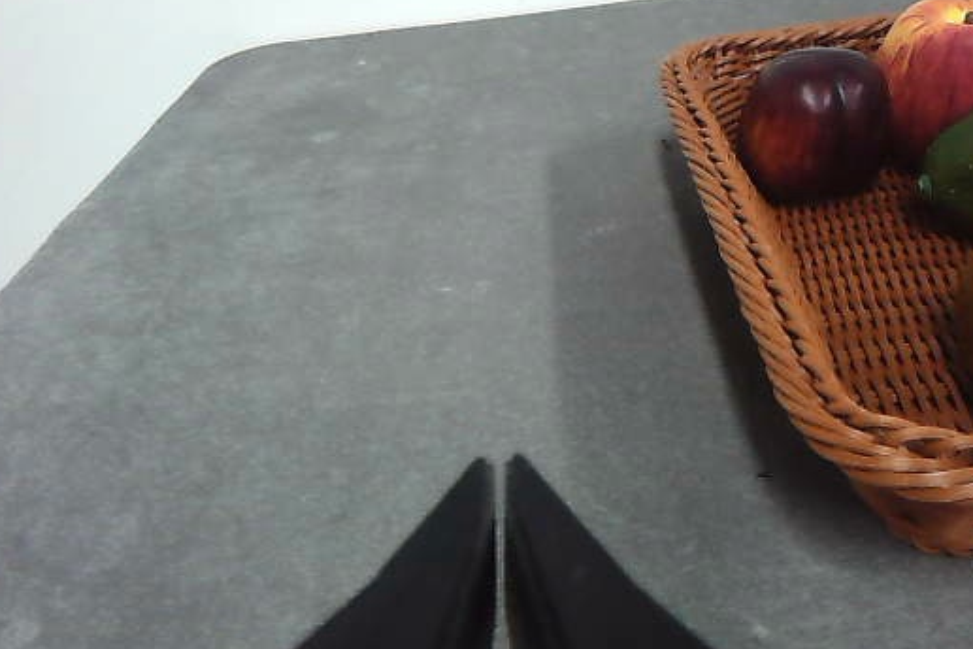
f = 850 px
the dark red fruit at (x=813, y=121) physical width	6 centimetres
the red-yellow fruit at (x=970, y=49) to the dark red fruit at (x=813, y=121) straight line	7 centimetres
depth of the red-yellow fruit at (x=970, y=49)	34 centimetres
